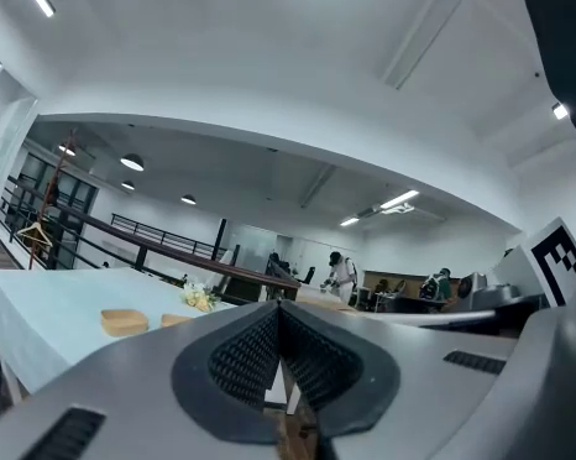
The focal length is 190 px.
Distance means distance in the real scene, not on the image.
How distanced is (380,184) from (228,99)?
3.912 metres

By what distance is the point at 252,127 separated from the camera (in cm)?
148.4

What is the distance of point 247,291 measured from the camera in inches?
254.95

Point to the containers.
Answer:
(124,322)

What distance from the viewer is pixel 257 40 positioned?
159.8cm

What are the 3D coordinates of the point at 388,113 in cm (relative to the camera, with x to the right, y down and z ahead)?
(113.6, -125.8, 171.1)

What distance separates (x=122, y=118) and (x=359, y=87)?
2720mm

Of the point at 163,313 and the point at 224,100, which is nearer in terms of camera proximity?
the point at 163,313

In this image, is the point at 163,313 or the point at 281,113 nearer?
the point at 163,313

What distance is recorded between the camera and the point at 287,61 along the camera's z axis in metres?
1.629

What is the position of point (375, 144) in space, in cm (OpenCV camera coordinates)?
(85.3, -81.1, 161.5)

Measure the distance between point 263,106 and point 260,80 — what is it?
15.20 inches

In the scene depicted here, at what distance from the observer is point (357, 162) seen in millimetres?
1594

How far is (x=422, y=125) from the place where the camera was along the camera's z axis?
175.6 centimetres

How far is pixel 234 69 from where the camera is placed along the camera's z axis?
156.1 centimetres

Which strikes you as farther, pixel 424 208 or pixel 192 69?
pixel 424 208

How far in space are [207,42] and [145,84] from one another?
3.145 ft

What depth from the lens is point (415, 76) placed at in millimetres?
1543
